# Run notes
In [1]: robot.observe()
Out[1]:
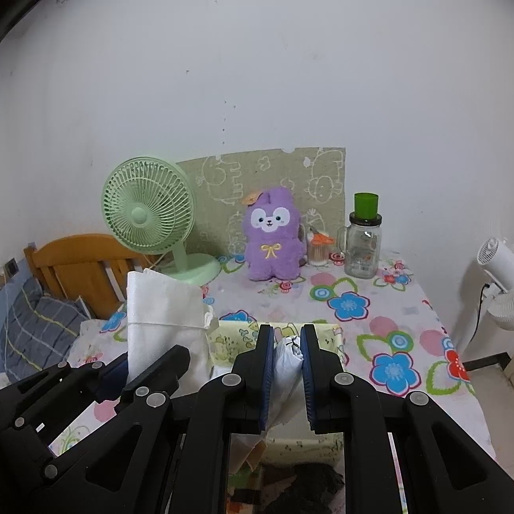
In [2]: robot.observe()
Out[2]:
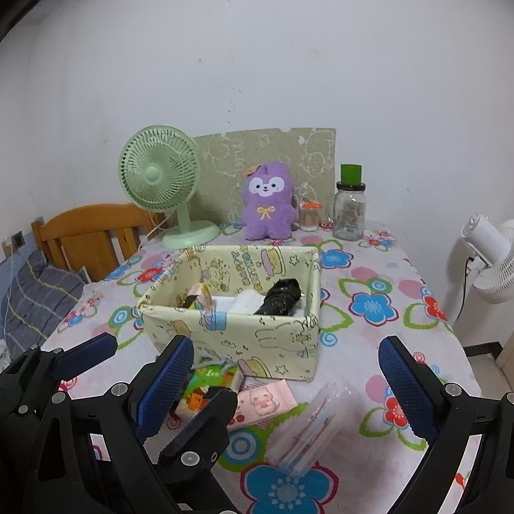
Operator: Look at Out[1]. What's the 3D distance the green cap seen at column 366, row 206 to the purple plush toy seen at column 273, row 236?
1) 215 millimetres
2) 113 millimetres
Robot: 1
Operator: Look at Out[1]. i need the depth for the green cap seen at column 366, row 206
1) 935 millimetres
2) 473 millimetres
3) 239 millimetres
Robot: 2
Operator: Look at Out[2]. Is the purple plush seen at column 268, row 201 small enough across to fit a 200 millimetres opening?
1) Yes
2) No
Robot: 1
